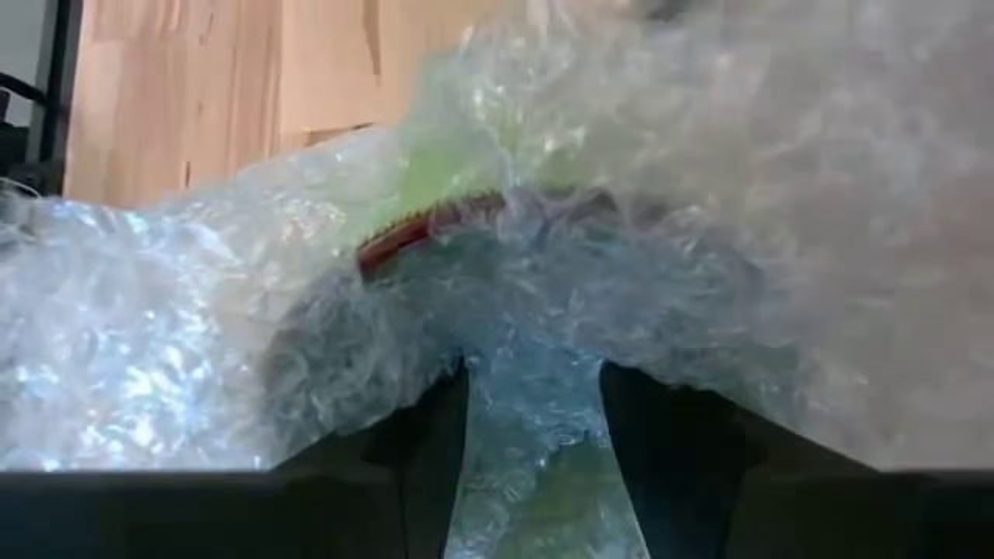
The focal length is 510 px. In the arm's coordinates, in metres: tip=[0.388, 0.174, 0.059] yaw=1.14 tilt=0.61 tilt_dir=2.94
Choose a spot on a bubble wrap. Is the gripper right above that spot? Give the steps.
Bubble wrap: pixel (730, 156)
Spot straight below the gripper: (547, 369)
Gap right in the image ≈ 0.063 m
Gap up in the image ≈ 0.078 m
Image right, in the arm's axes = (cos(yaw), sin(yaw)) = (cos(1.14), sin(1.14)) = (0.418, 0.909)
Image up, in the arm's axes = (-sin(yaw), cos(yaw)) = (-0.909, 0.418)
Move = gap right × image right + gap up × image up = 0.063 × (0.418, 0.909) + 0.078 × (-0.909, 0.418) = (-0.045, 0.090) m
Goal = tip + move = (0.388, 0.174) + (-0.045, 0.090) = (0.343, 0.264) m
Length of the move = √((-0.045)² + 0.090²) = 0.101 m
Lined up (within 0.02 m)? 0.101 ≥ 0.02, so no
